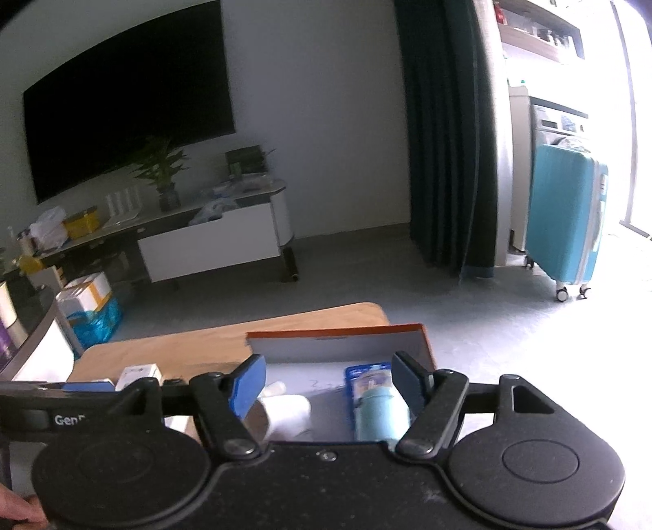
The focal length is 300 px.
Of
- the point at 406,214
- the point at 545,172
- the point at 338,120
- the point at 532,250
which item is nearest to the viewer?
the point at 545,172

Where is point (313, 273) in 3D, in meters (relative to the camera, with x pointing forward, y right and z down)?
(1.427, -0.075, -0.066)

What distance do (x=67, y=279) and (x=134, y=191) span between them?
59.1 cm

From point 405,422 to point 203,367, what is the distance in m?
0.296

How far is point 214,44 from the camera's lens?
1040 mm

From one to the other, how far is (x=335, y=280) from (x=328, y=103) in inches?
34.40

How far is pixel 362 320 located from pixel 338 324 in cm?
3.5

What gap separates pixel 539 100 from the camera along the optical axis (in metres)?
0.994

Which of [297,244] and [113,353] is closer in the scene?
[113,353]

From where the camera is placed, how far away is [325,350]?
14.68 inches

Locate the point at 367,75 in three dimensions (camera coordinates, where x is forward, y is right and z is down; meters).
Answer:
(1.238, 0.187, -1.052)

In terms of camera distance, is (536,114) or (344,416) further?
(536,114)

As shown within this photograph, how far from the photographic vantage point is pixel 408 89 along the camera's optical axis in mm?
1204

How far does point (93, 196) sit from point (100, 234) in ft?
1.167

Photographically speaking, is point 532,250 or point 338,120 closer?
point 532,250

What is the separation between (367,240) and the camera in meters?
1.676

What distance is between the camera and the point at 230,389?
0.095 metres

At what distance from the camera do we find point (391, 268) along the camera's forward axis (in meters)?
1.397

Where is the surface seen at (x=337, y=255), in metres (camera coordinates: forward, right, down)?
(1.560, 0.039, -0.164)

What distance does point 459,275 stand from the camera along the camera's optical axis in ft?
3.925

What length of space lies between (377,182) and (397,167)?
0.133 metres

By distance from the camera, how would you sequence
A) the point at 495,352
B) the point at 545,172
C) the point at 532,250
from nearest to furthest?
the point at 495,352 → the point at 545,172 → the point at 532,250

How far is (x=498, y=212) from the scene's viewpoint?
1072mm
